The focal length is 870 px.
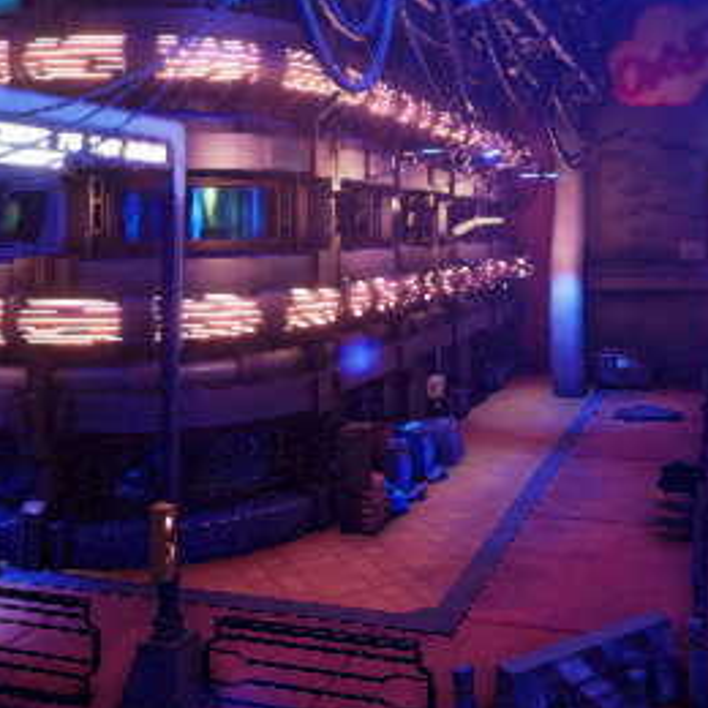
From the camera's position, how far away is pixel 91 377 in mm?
16707

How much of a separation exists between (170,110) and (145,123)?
19.7 ft

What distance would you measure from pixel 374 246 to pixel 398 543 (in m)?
7.77

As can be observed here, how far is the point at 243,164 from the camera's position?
16399mm

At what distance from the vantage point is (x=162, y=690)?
1186 cm

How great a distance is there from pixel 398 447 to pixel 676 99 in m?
19.9

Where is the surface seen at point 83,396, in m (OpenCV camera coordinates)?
(-4.78, 0.55, 16.67)

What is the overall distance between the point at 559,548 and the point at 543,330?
69.1ft

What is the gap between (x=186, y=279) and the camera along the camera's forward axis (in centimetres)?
1634

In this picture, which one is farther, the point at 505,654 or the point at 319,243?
the point at 319,243

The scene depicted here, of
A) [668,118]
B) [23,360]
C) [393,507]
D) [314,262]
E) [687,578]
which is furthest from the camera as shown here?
[668,118]

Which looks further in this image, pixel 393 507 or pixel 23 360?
pixel 393 507

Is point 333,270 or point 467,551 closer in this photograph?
point 467,551

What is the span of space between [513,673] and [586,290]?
24591mm

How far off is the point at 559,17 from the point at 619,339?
14735 mm

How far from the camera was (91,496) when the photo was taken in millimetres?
17387

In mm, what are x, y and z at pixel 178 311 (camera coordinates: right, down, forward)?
(-2224, -647, 11625)

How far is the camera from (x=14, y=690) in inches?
504

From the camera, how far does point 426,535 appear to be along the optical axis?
17896mm

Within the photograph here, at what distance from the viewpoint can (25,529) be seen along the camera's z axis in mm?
17021

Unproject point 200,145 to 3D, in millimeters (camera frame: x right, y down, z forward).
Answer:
(-2842, -3936, 16044)

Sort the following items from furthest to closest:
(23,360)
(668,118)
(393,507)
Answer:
(668,118)
(393,507)
(23,360)

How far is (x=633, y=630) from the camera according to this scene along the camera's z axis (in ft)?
37.4
